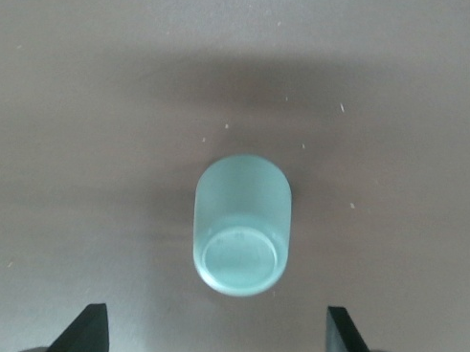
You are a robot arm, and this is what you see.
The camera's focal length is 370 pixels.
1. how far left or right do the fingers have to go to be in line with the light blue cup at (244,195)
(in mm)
Right 11 millimeters
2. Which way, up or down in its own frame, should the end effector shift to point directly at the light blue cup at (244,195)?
Up
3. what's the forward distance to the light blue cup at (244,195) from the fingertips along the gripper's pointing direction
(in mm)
76 millimeters
